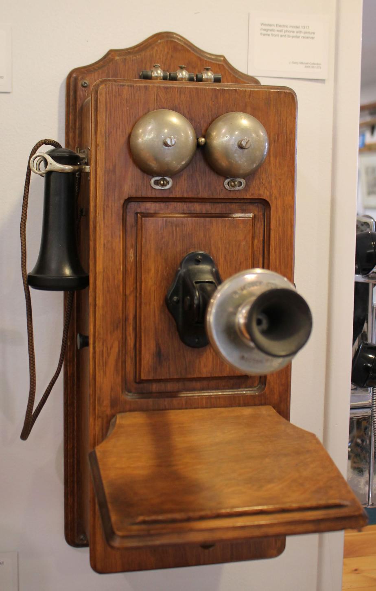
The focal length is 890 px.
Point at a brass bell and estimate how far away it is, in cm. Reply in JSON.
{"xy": [162, 142], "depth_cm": 92.8}
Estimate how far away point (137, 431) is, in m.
0.932
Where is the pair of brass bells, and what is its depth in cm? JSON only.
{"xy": [180, 143], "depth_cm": 93.4}
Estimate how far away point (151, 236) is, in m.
0.967
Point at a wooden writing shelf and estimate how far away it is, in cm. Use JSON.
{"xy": [215, 479], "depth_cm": 85.4}
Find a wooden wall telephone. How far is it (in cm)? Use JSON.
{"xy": [157, 314], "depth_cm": 97.6}
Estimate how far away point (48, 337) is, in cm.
122.8
